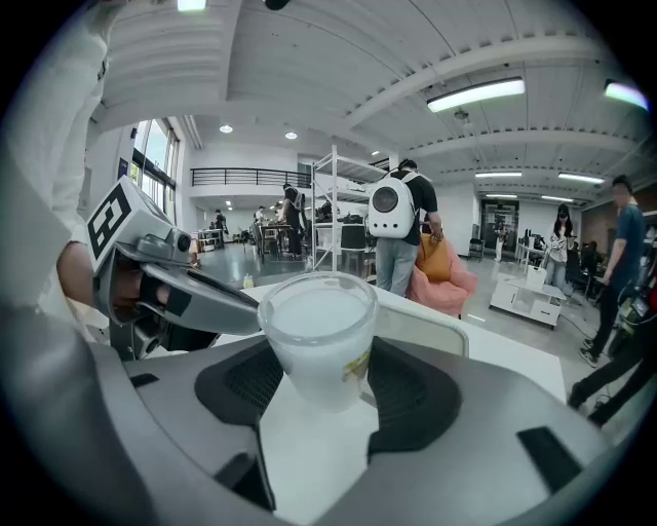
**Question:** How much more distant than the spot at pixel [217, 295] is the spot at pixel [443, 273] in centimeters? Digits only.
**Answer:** 131

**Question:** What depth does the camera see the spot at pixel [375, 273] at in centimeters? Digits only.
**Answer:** 244

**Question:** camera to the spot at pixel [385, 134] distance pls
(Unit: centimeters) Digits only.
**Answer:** 261

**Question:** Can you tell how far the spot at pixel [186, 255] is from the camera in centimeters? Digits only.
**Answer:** 14

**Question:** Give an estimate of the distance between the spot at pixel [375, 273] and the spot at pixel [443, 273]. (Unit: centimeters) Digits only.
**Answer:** 113

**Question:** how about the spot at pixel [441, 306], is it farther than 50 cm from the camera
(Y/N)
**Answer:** Y

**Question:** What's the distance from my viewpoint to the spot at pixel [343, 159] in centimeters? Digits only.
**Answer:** 184

